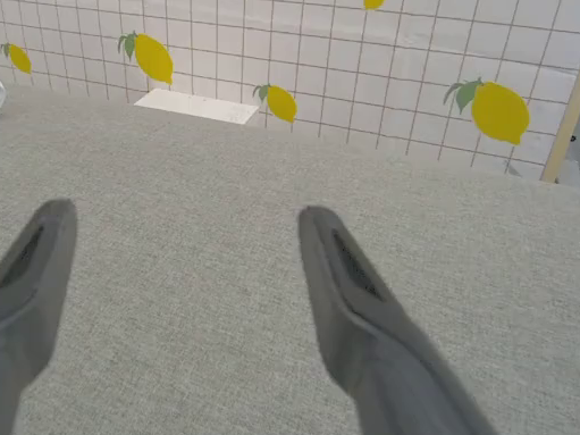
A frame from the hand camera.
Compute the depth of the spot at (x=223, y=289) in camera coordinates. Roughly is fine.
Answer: 29 centimetres
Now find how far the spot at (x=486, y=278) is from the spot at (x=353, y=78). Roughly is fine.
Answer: 65 centimetres
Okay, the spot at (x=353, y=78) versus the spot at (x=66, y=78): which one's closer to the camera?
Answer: The spot at (x=353, y=78)
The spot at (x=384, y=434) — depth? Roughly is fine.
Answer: 8 centimetres
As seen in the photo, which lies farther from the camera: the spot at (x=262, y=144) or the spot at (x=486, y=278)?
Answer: The spot at (x=262, y=144)
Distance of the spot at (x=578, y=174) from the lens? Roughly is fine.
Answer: 102 centimetres
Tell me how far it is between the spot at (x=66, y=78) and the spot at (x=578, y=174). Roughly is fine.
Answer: 93 centimetres
